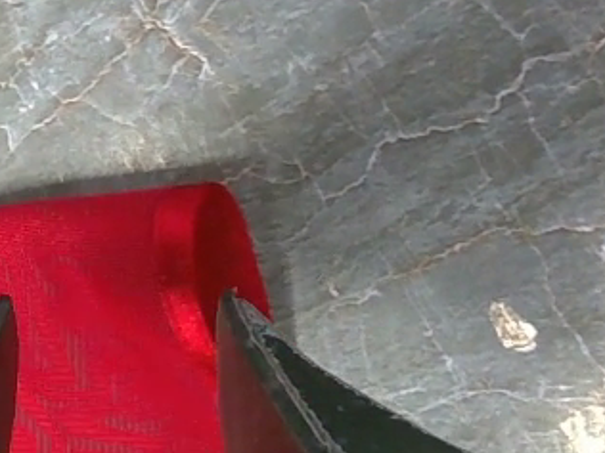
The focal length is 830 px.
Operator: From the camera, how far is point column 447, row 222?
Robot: 6.3 inches
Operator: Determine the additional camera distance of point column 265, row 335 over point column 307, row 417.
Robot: 1.2 inches
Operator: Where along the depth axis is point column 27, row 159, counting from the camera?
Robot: 7.0 inches
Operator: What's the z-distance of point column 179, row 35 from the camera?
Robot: 6.4 inches
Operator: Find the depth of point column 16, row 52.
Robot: 6.7 inches
